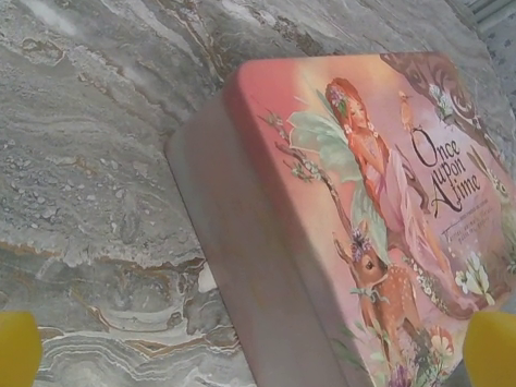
Camera-to-pink tin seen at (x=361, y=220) range?
Answer: 21.0 centimeters.
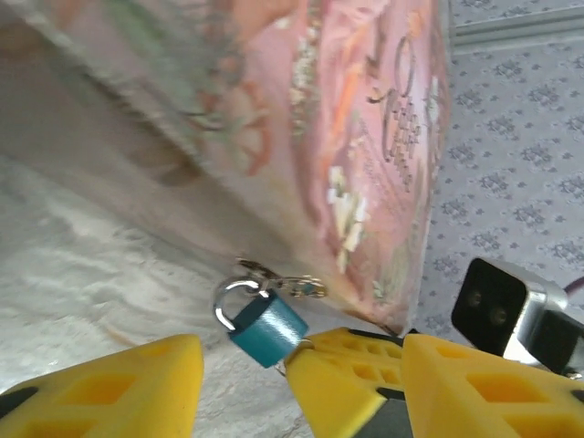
Camera-to-small teal padlock range?
Answer: 13.6 centimeters.
